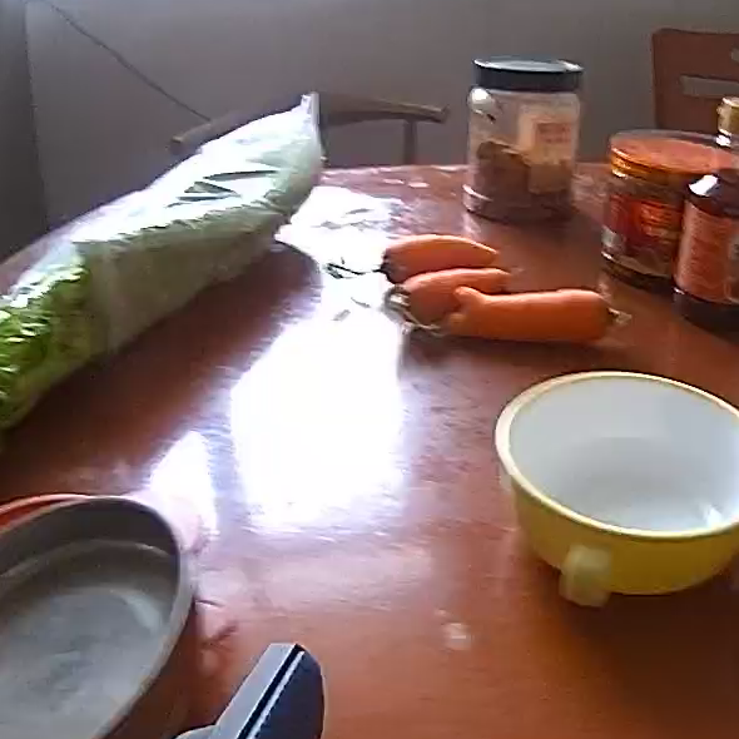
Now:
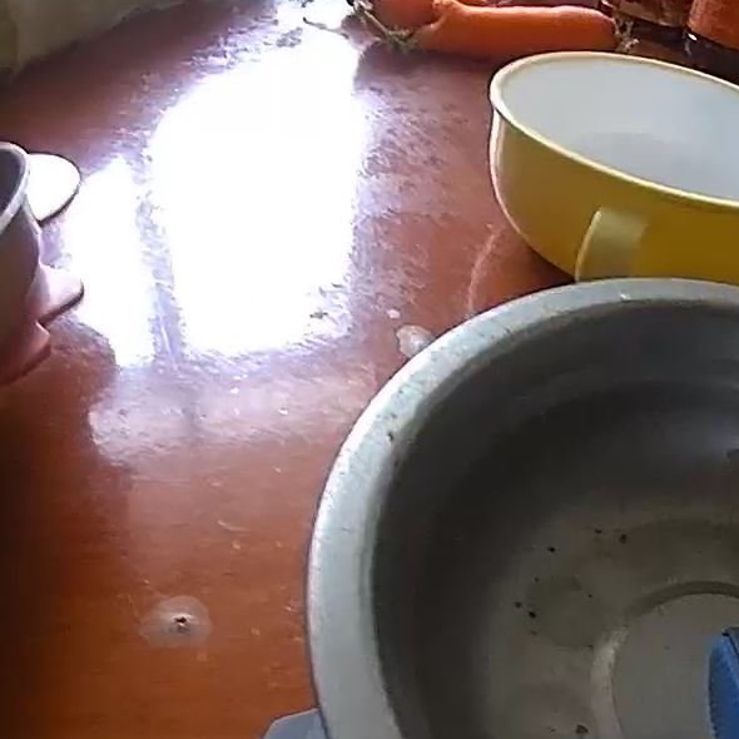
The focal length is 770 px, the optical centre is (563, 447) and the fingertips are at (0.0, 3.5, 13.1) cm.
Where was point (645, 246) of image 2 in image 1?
[612, 570]
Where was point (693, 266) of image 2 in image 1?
[652, 576]
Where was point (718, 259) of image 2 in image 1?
[671, 569]
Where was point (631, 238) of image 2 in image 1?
[601, 566]
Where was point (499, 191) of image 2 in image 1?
[512, 514]
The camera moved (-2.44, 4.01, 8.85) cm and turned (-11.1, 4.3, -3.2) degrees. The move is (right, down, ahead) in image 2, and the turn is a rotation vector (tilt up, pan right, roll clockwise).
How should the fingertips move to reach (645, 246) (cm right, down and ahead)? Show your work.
Match in image 1: (612, 570)
Lens distortion: small
Without the rotation = (612, 570) rotated by (11.1, -4.3, 3.2) degrees = (551, 421)
Parallax in y = 421 - 246 = 175 px
Pixels from centre = 421 - 447 = -26 px
Depth = (focal length · move down - pixels from centre · move ahead) / parallax = (770 · 4.01 - (-26) · 8.85) / 175 = (3087.7 - (-230.1)) / 175 = 3317.8 / 175 = 19.0 cm
Right of the camera ≈ 2.1 cm
Down from the camera ≈ -5.1 cm
From the fingertips = (right, down, depth) - fingertips = (2.1, -5.1, 19.0) - (0.0, 3.5, 13.1) = (2.1, -8.6, 5.9) cm
Would closing now pinch that exact spot? no
